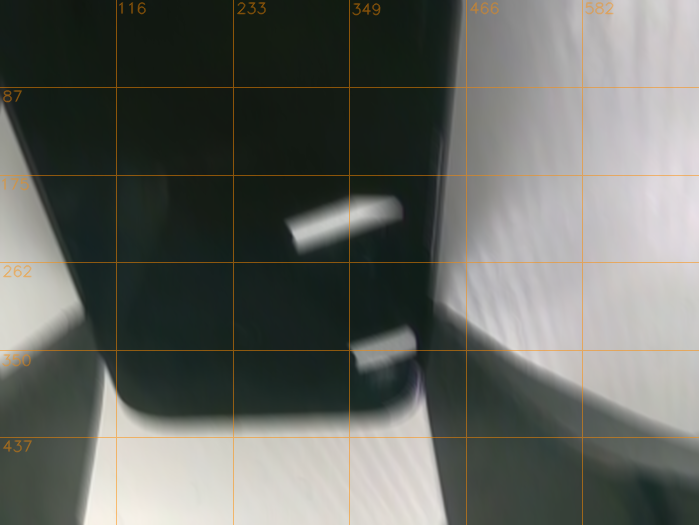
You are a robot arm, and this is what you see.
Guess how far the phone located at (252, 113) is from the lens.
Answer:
Approximately 10.8 cm
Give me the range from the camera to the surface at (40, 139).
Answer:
Approximately 11.1 cm
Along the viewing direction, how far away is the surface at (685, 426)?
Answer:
Approximately 17.1 cm
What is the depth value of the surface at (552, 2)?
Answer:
Approximately 10.3 cm
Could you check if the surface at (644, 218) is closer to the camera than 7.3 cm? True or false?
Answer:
False
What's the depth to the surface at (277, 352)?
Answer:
Approximately 14.6 cm
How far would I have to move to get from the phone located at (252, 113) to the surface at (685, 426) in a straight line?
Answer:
Approximately 13.0 cm
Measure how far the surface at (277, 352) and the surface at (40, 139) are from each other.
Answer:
Approximately 6.5 cm
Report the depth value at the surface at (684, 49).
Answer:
Approximately 10.8 cm
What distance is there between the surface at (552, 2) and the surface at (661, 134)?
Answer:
Approximately 3.1 cm
